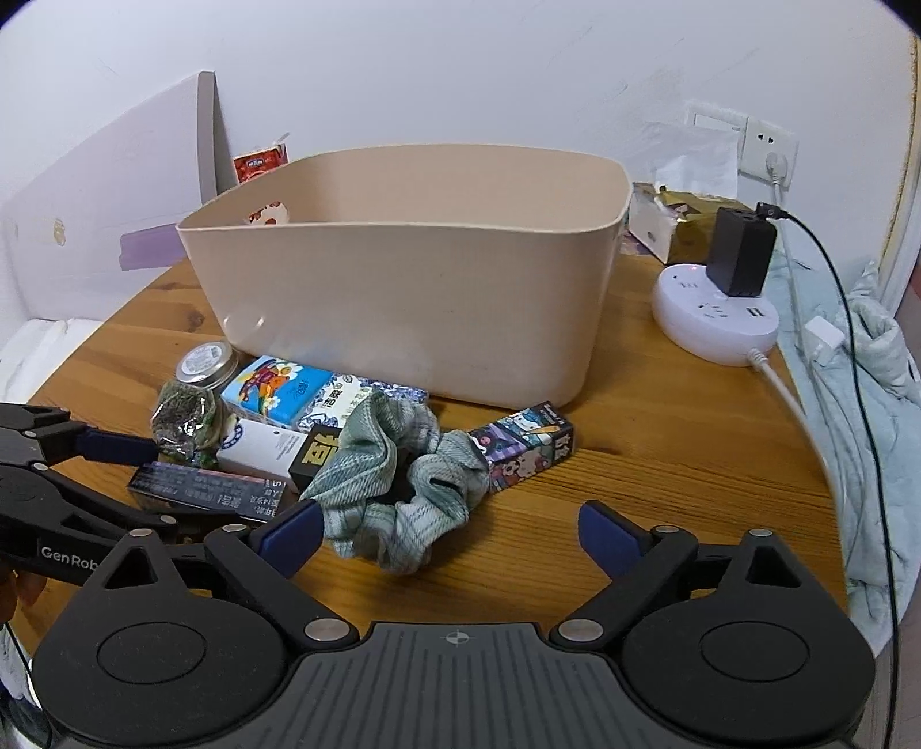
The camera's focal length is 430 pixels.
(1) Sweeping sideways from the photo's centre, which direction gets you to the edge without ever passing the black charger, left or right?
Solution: Left.
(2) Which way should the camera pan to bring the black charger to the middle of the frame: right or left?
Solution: Right.
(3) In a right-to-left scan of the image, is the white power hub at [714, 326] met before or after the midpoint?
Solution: Before.
